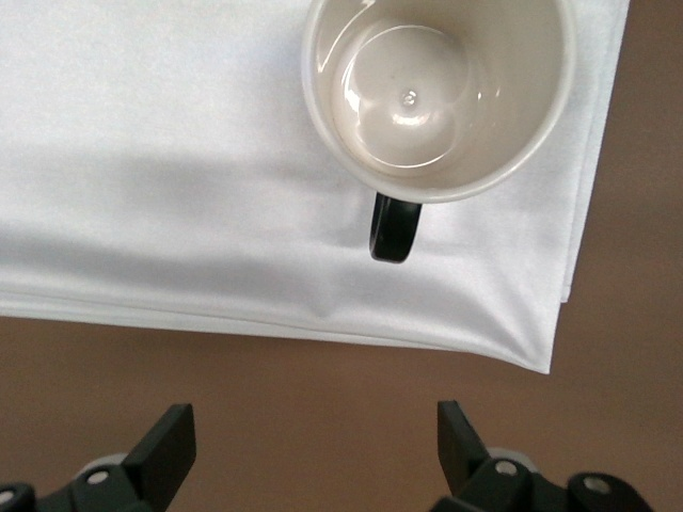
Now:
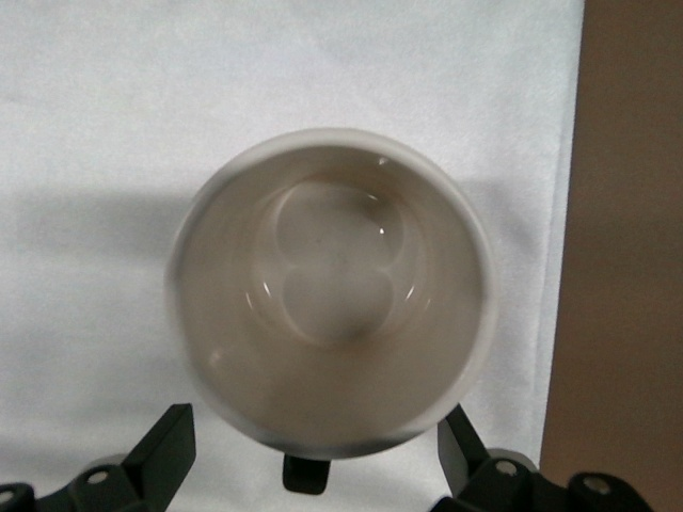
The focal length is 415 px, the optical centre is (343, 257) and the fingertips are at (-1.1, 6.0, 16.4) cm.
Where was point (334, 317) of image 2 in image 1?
[403, 148]
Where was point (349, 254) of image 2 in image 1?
[419, 90]
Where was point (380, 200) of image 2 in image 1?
[450, 38]
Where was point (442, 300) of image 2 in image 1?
[509, 114]
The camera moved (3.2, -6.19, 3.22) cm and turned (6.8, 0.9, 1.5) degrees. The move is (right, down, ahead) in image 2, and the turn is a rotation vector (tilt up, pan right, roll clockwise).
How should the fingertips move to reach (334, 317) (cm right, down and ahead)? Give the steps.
Same point in image 1: (403, 148)
Lens distortion: small
With the camera's turn undone = (403, 148) rotated by (-6.8, -0.9, -1.5) degrees = (393, 198)
Shift in y = 198 - 317 = -119 px
Pixels from centre = 198 - 257 = -59 px
Depth = (focal length × move down - pixels from centre × move ahead) / shift = (415 × (-6.19) - (-59) × 3.22) / (-119) = (-2568.85 - (-189.98)) / (-119) = -2378.87 / (-119) = 20.0 cm
Right of the camera = (x - centre x) × depth / focal length = (334 - 343) × 20.0 / 415 = -0.4 cm
Down from the camera = (y - centre y) × depth / focal length = (317 - 257) × 20.0 / 415 = 2.9 cm
Offset = (right, down, depth) - fingertips = (-0.4, 2.9, 20.0) - (-1.1, 6.0, 16.4) = (0.7, -3.1, 3.6) cm
Between the fingers? no
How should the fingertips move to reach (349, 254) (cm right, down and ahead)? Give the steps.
Same point in image 1: (419, 90)
Lens distortion: small
With the camera's turn undone = (419, 90) rotated by (-6.8, -0.9, -1.5) degrees = (406, 143)
Shift in y = 143 - 254 = -111 px
Pixels from centre = 143 - 257 = -114 px
Depth = (focal length × move down - pixels from centre × move ahead) / shift = (415 × (-6.19) - (-114) × 3.22) / (-111) = (-2568.85 - (-367.08)) / (-111) = -2201.77 / (-111) = 19.8 cm
Right of the camera = (x - centre x) × depth / focal length = (349 - 343) × 19.8 / 415 = 0.3 cm
Down from the camera = (y - centre y) × depth / focal length = (254 - 257) × 19.8 / 415 = -0.1 cm
Offset = (right, down, depth) - fingertips = (0.3, -0.1, 19.8) - (-1.1, 6.0, 16.4) = (1.4, -6.1, 3.4) cm
Between the fingers? no
